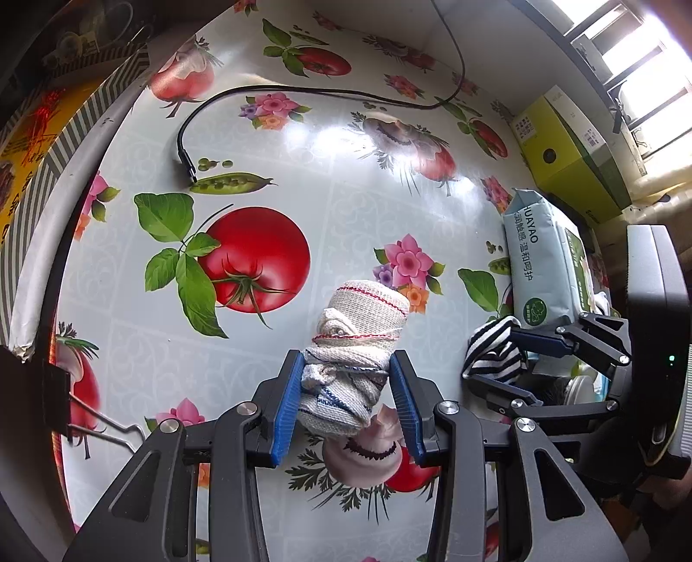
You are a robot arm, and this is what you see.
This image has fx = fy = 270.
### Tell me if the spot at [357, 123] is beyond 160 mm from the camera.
Yes.

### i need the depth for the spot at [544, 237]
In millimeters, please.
Relative to the camera, the spot at [544, 237] sits at a depth of 185 mm.

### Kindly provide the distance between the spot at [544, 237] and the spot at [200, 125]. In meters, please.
A string stretched from the spot at [544, 237] to the spot at [200, 125] would measure 0.304 m.

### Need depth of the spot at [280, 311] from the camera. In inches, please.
The spot at [280, 311] is at a depth of 6.0 in.

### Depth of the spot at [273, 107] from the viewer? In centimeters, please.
Relative to the camera, the spot at [273, 107] sits at a depth of 18.2 cm.

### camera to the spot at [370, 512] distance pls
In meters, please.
The spot at [370, 512] has a depth from the camera of 0.136 m.

